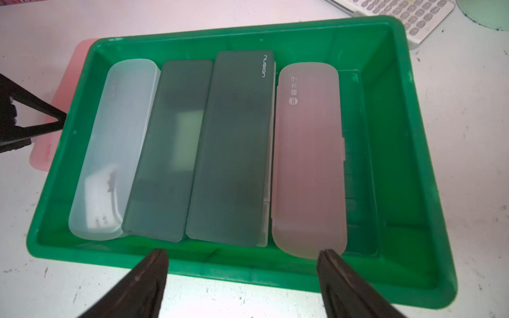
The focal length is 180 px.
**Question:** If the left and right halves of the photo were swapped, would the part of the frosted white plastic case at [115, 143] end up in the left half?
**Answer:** No.

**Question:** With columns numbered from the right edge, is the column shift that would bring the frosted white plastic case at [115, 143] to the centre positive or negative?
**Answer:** Negative.

